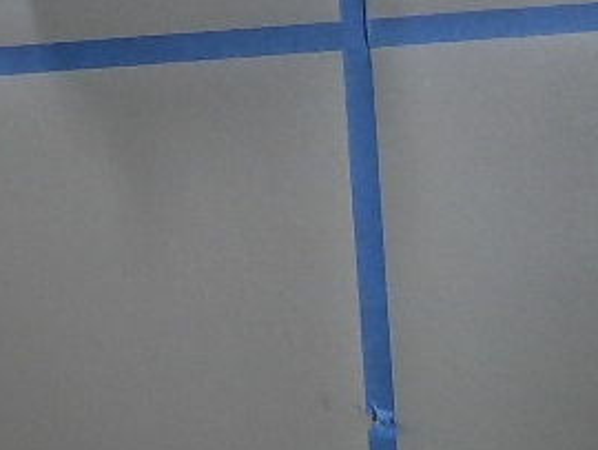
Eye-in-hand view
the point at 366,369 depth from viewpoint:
36 cm
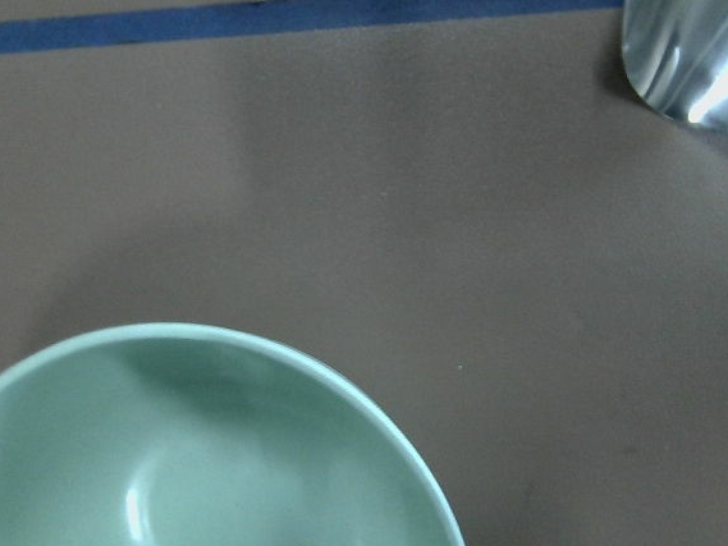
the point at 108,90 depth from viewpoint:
18 cm
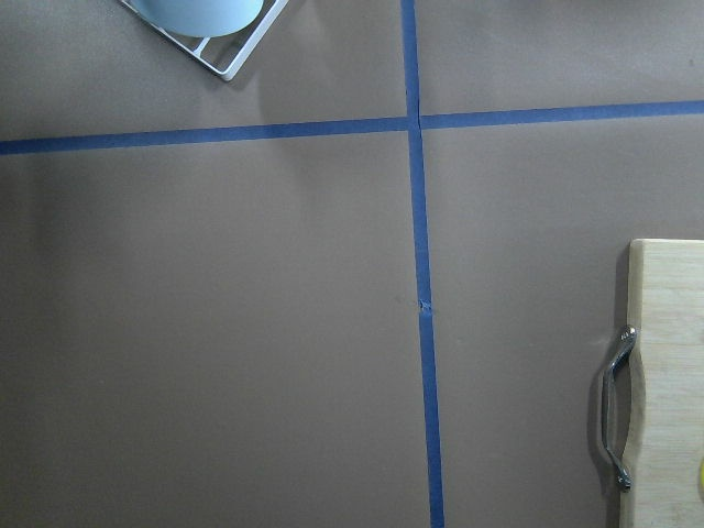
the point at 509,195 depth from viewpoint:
37 cm
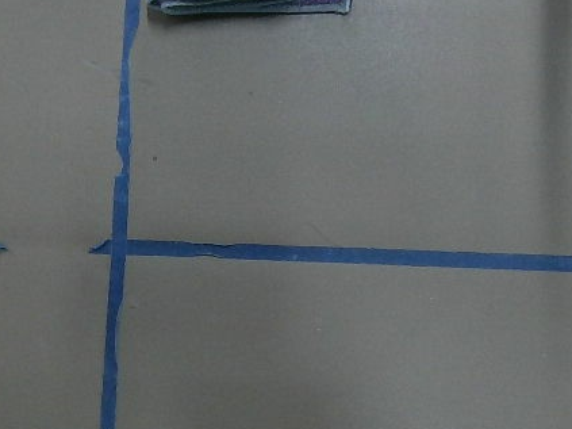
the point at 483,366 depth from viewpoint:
38 cm
